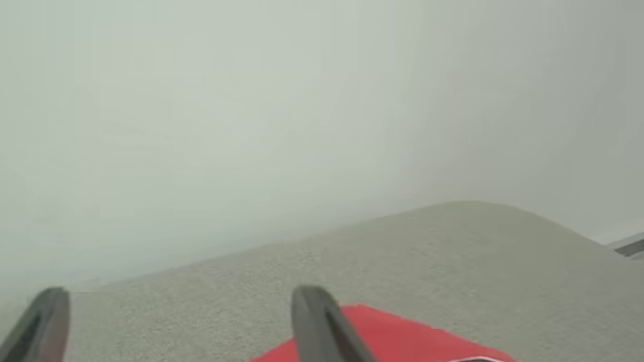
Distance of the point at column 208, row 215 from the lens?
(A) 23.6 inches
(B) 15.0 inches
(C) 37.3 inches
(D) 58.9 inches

A

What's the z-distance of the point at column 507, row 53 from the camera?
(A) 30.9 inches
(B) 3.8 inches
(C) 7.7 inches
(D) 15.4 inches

A

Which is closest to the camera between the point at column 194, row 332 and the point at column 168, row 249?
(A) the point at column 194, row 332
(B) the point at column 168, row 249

A

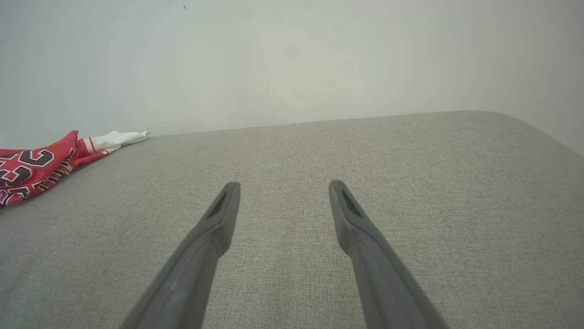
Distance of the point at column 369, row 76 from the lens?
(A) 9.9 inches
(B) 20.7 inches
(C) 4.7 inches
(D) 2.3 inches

B

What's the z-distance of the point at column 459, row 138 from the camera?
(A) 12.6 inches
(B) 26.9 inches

A

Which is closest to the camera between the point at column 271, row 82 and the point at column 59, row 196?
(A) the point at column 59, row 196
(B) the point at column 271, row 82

A

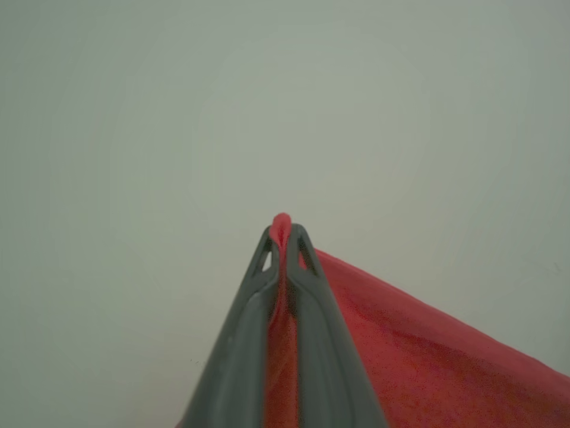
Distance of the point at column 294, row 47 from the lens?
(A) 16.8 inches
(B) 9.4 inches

A

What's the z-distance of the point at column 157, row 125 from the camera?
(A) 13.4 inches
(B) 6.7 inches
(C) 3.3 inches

A

